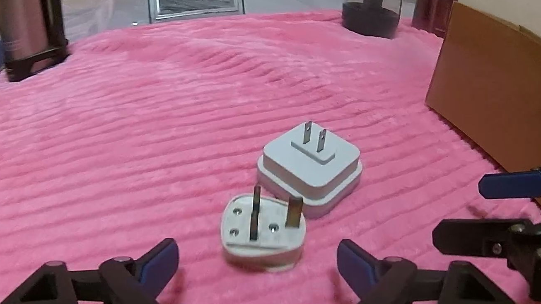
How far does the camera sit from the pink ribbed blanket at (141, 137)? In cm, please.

Approx. 26.3 cm.

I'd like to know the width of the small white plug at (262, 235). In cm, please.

Approx. 4.9 cm.

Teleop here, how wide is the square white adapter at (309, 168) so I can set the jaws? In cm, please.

Approx. 6.7 cm.

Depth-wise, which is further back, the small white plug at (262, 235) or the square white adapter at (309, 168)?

The square white adapter.

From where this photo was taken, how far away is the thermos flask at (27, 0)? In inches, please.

Approx. 13.3 in.

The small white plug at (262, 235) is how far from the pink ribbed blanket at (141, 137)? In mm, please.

Approx. 154 mm.

